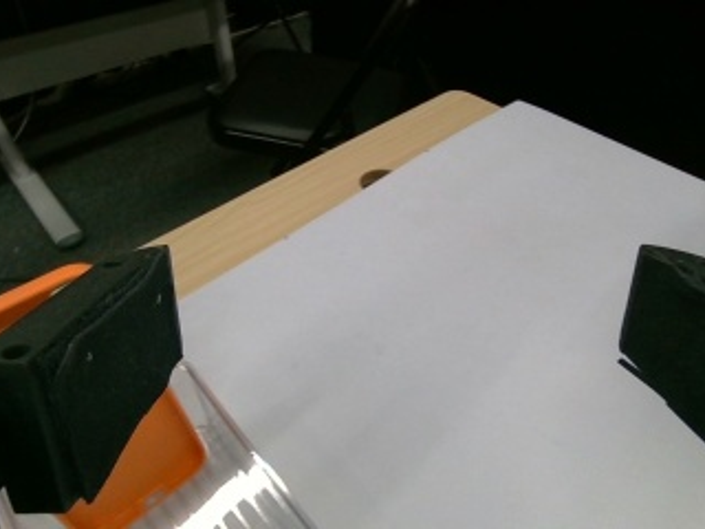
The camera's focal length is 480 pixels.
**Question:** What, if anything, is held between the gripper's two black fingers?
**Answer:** Nothing

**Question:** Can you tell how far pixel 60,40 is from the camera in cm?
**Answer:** Approximately 138.9 cm.

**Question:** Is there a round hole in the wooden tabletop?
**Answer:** Yes, there is.

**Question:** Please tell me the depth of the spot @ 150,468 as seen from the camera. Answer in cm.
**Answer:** The spot @ 150,468 sits about 27.7 cm away.

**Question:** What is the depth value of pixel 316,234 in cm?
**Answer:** Around 44.4 cm.

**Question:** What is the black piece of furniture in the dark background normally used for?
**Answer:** It is a chair, normally used for sitting on.

